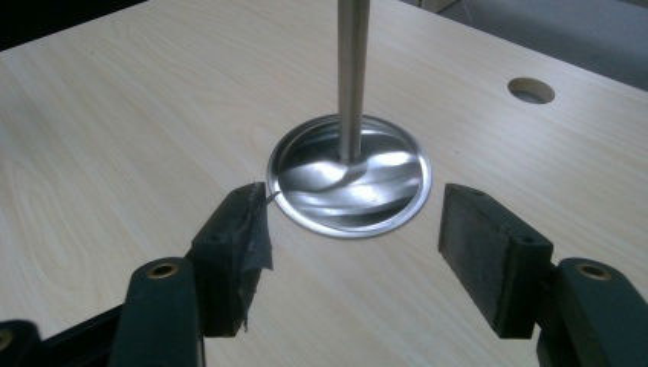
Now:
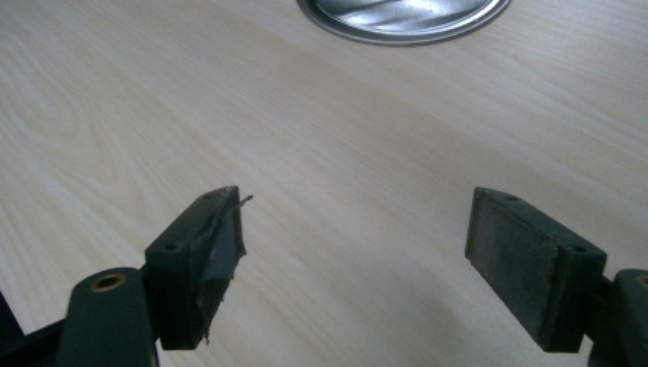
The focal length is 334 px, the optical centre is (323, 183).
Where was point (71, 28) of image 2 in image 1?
[91, 178]
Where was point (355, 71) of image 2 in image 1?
[299, 254]
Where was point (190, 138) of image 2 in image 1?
hidden
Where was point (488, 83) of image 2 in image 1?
[392, 279]
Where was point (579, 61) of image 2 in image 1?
hidden
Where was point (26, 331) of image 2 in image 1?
out of view
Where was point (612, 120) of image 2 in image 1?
[469, 324]
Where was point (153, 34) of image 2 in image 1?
[154, 195]
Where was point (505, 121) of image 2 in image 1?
[397, 316]
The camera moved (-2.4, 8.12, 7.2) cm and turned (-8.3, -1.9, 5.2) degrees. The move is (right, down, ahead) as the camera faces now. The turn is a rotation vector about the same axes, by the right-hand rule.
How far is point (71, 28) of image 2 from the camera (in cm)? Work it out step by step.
Match in image 1: (91, 178)
Lens distortion: small
With the camera's turn undone = (91, 178) rotated by (8.3, 1.9, -5.2) degrees = (104, 150)
Disparity in y = 150 - 28 = 122 px
Pixels from centre = 150 - 183 = -33 px
Depth = (focal length * move down - pixels from centre * move ahead) / disparity = (334 * 8.12 - (-33) * 7.2) / 122 = (2712.08 - (-237.6)) / 122 = 2949.68 / 122 = 24.2 cm
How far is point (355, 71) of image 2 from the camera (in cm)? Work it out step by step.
Match in image 1: (299, 254)
Lens distortion: small
With the camera's turn undone = (299, 254) rotated by (8.3, 1.9, -5.2) degrees = (315, 206)
Disparity in y = 206 - 71 = 135 px
Pixels from centre = 206 - 183 = 23 px
Depth = (focal length * move down - pixels from centre * move ahead) / disparity = (334 * 8.12 - 23 * 7.2) / 135 = (2712.08 - 165.6) / 135 = 2546.48 / 135 = 18.9 cm
